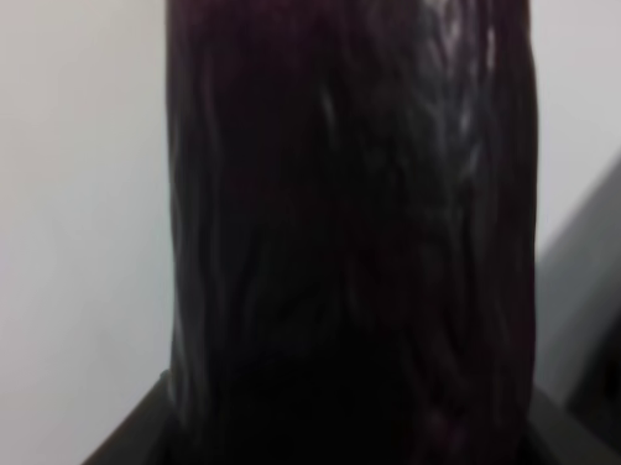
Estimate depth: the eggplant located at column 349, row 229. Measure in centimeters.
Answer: The distance between the lens and the eggplant located at column 349, row 229 is 7.1 cm.
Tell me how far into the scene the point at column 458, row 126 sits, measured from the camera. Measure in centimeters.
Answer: The range from the camera to the point at column 458, row 126 is 7.0 cm.
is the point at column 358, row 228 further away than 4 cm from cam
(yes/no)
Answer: Yes.
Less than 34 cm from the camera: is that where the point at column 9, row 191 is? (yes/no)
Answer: Yes.
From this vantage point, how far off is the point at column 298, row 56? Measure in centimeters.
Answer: In camera coordinates, the point at column 298, row 56 has a depth of 6.8 cm.
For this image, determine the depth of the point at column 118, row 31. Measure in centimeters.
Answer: The depth of the point at column 118, row 31 is 25.8 cm.
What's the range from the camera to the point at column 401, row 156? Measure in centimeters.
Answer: Measured from the camera, the point at column 401, row 156 is 7.0 cm away.
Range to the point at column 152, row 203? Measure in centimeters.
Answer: Seen from the camera, the point at column 152, row 203 lies at a depth of 27.0 cm.
